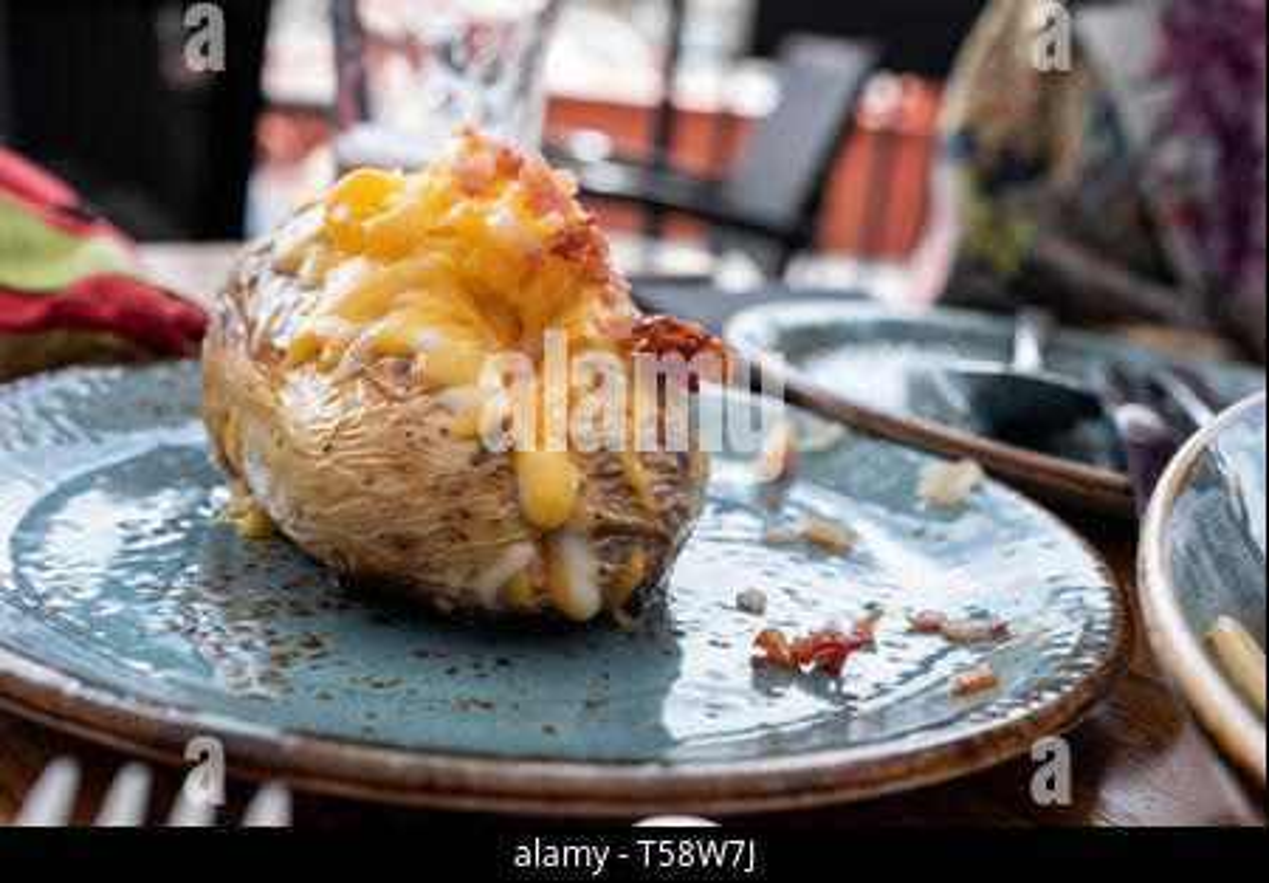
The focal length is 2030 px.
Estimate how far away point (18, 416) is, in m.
0.467
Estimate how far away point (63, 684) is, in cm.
33.4
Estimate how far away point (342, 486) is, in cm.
40.5
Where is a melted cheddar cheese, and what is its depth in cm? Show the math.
Location: (469, 308)
Opposite edges: (384, 173), (633, 585)
Size in the image = √((633 - 384)² + (585 - 173)²) = 481 px
True size ≈ 9.9 cm
Depth = focal length · true size / size in the image = 2030 · 9.9 / 481 = 41.8 cm
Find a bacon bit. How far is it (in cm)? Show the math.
Location: (819, 644)
Opposite edges: (757, 647), (872, 636)
Size in the image = √((872 - 757)² + (647 - 636)²) = 116 px
True size ≈ 2.3 cm
Depth = focal length · true size / size in the image = 2030 · 2.3 / 116 = 40.2 cm
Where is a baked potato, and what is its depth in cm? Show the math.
Location: (424, 393)
Opposite edges: (260, 241), (666, 568)
Size in the image = √((666 - 260)² + (568 - 241)²) = 521 px
True size ≈ 10.6 cm
Depth = focal length · true size / size in the image = 2030 · 10.6 / 521 = 41.3 cm
